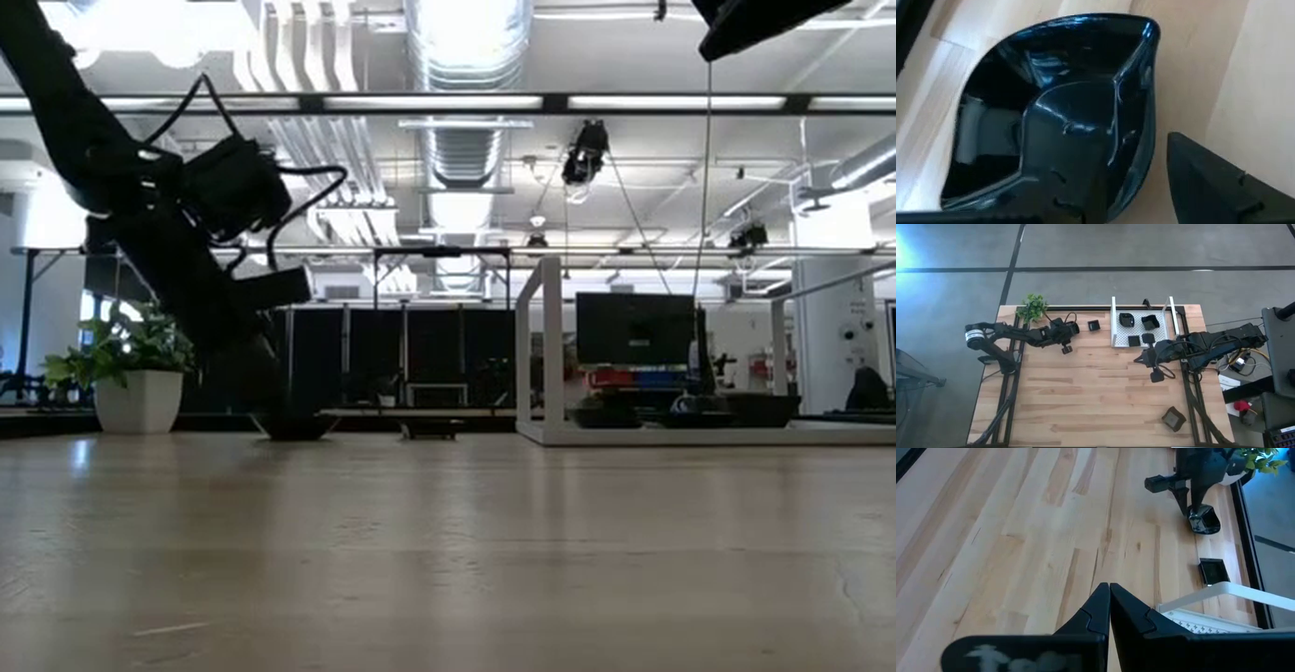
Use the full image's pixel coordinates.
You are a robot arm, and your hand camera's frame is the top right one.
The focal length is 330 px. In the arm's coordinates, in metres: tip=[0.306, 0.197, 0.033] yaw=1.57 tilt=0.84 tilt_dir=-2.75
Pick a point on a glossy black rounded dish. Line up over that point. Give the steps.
Glossy black rounded dish: pixel (1056, 95)
Where the gripper would land: (1147, 149)
Offset right in the image ≈ -0.042 m
Offset up in the image ≈ 0.030 m
Image right, in the arm's axes = (cos(yaw), sin(yaw)) = (cos(1.57), sin(1.57)) = (0.001, 1.000)
Image up, in the arm's axes = (-sin(yaw), cos(yaw)) = (-1.000, 0.001)
Move = offset right × image right + offset up × image up = -0.042 × (0.001, 1.000) + 0.030 × (-1.000, 0.001) = (-0.030, -0.042) m
Target = tip + move = (0.306, 0.197) + (-0.030, -0.042) = (0.276, 0.155) m
Length of the move = √((-0.030)² + (-0.042)²) = 0.052 m
Lined up to begin with (within 0.02 m)? 0.052 ≥ 0.02, so no
